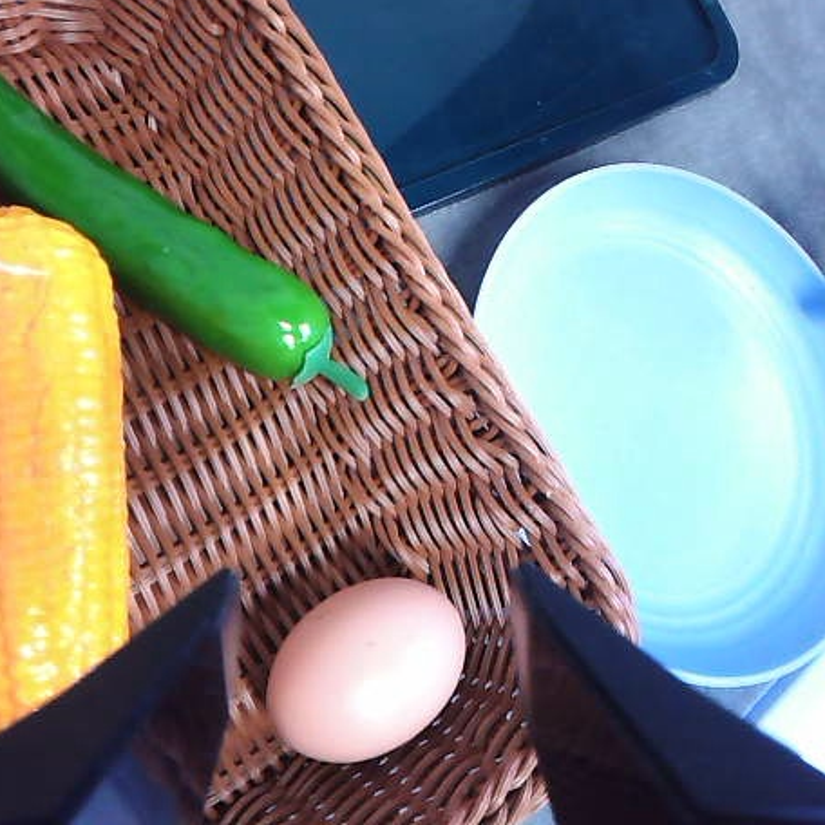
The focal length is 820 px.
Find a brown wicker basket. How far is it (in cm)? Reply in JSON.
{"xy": [180, 64], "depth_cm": 26.1}
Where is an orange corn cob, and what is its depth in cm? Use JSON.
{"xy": [20, 371], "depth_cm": 19.2}
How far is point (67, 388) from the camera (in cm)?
19.5
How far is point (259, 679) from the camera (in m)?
0.243
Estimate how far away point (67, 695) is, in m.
0.086
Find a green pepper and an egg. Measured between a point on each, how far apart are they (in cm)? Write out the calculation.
Green pepper: pixel (245, 308), depth ≈ 23.3 cm
Egg: pixel (366, 672), depth ≈ 21.5 cm
Offset in the image plane ≈ 10.3 cm
Depth offset = 23.3 − 21.5 = 1.8 cm
Straight-line distance = √(offset in the image plane² + depth offset²) = √(10.3² + 1.8²) = 10.5 cm
